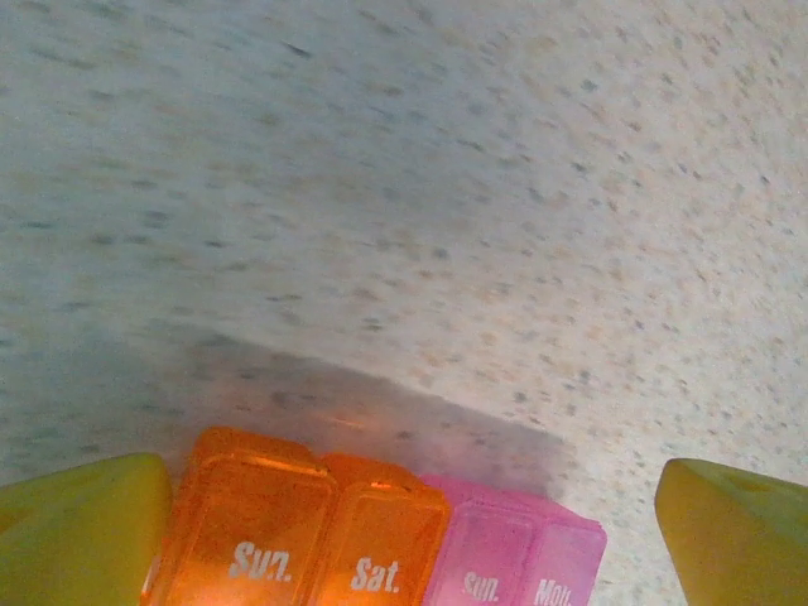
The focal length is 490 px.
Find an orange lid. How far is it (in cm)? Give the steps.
Location: (254, 505)
Opposite edges: (174, 511), (320, 551)
Span in pixels = sqrt((320 - 174)^2 + (551 - 511)^2) = 151 px
Actual span: about 2.9 cm
Distance = focal length * actual span / span in pixels = 490 * 2.9 / 151 = 9.4 cm
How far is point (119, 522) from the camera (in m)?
0.079
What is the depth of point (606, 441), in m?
0.168
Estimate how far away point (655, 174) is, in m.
0.168
